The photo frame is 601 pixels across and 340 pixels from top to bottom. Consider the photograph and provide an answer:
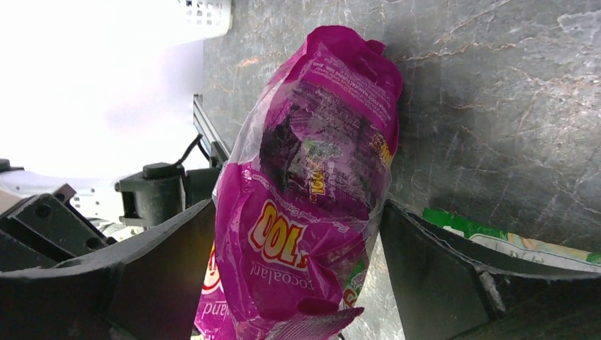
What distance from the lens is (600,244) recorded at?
105 millimetres

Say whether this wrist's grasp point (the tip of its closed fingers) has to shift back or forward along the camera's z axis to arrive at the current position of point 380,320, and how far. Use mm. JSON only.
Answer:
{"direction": "forward", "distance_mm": 61}

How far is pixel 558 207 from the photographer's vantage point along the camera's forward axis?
11.4 cm

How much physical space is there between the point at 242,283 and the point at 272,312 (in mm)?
13

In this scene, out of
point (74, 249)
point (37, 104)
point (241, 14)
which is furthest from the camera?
point (37, 104)

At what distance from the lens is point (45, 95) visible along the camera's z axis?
0.59 metres

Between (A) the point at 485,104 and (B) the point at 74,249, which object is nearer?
(A) the point at 485,104

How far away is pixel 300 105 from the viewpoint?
12.7 cm

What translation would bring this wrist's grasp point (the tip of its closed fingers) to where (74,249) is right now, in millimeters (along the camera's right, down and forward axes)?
(-131, 30, 29)

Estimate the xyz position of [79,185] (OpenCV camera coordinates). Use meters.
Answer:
(-0.309, 0.021, 0.427)

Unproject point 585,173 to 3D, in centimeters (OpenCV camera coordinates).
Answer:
(10.0, 0.1, 10.6)

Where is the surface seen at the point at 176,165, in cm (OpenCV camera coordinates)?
(-17.7, -0.8, 44.4)

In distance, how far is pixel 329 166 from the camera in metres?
0.12

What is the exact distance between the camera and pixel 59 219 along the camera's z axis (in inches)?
7.10

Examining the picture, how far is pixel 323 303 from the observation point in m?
0.11

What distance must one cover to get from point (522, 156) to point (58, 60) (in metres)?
0.73

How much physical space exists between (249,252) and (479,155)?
0.11 metres

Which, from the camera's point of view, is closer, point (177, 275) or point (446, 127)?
point (177, 275)

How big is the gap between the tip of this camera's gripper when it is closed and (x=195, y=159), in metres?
0.49

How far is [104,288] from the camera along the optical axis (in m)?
0.07

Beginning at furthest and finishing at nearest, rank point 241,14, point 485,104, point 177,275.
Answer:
point 241,14, point 485,104, point 177,275

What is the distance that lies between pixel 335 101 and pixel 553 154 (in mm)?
85

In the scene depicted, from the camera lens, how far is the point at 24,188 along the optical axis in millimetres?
412

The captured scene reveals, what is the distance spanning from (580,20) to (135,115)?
29.37 inches

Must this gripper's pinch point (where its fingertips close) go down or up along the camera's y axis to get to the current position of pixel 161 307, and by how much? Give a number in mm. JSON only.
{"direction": "down", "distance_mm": 24}

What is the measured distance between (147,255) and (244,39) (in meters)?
0.36
